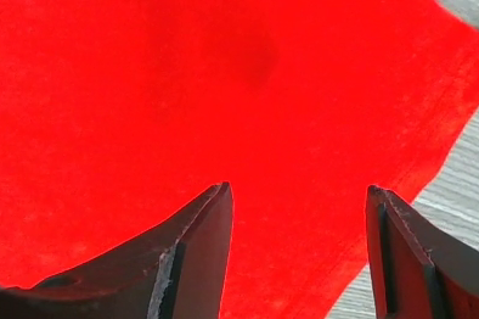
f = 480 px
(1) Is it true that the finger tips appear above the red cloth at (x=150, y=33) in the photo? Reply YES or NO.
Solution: NO.
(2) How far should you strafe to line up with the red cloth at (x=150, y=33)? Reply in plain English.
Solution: To line the gripper up with the red cloth at (x=150, y=33), it needs to move 51 mm to the left.
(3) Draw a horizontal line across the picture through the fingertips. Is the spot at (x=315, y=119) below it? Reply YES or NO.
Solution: NO.
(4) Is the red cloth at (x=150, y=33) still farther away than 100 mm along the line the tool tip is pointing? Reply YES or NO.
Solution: NO.
